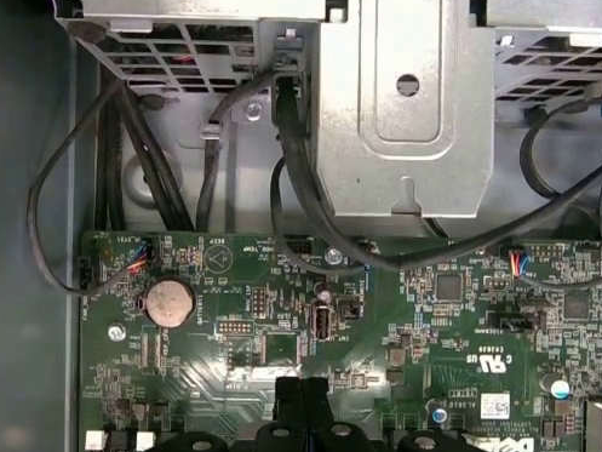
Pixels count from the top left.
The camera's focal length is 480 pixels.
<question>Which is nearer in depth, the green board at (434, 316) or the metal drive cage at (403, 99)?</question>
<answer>The metal drive cage.</answer>
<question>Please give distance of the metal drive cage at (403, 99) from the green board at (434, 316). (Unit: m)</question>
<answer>0.118 m.</answer>
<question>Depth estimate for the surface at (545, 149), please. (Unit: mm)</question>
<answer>234 mm.</answer>
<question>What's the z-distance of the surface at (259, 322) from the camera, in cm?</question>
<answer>21.2 cm.</answer>
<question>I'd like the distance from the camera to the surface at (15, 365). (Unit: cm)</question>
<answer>15.7 cm.</answer>
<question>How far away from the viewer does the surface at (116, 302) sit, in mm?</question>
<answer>207 mm.</answer>
